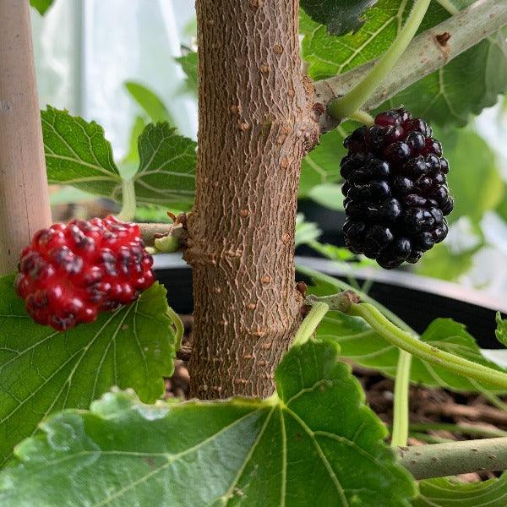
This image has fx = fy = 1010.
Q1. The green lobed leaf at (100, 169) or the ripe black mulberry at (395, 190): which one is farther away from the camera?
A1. The green lobed leaf.

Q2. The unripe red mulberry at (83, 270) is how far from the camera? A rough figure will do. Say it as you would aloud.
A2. Fifteen centimetres.

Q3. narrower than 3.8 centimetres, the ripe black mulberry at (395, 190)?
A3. Yes.

